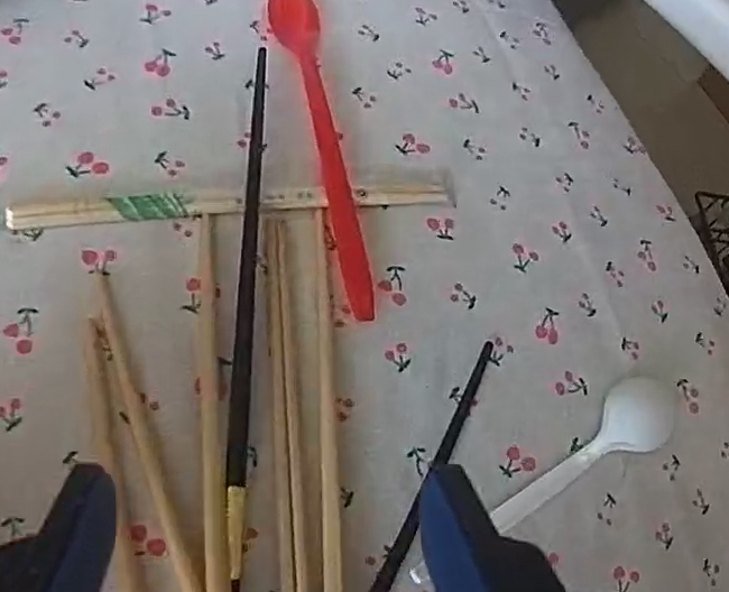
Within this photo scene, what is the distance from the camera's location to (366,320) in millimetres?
270

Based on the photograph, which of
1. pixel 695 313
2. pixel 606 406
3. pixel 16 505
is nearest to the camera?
pixel 16 505

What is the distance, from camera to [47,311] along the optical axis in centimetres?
23.5

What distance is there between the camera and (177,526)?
0.696 feet

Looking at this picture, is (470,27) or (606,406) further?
(470,27)

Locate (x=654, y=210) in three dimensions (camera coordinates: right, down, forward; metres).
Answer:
(0.164, -0.048, 0.363)

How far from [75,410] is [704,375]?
0.291 meters

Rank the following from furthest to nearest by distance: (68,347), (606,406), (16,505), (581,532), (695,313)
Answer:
(695,313)
(606,406)
(581,532)
(68,347)
(16,505)

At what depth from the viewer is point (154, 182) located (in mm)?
271

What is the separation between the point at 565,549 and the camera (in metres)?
0.260

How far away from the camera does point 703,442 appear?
0.995 ft

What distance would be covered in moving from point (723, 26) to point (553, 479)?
0.241m

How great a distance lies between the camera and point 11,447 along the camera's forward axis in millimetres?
210

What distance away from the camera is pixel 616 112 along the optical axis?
38.7 centimetres

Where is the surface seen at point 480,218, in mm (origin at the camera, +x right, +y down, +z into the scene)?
(55, -36, 319)

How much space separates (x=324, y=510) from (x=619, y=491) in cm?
13.6

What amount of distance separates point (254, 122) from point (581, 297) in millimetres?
170

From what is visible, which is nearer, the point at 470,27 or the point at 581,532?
the point at 581,532

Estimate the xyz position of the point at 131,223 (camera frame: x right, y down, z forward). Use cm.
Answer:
(-9.1, -2.9, 26.0)

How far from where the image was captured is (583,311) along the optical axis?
1.033 feet

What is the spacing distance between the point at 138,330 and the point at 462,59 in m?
0.231

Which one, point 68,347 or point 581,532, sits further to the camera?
point 581,532

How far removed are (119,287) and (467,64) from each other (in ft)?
0.736
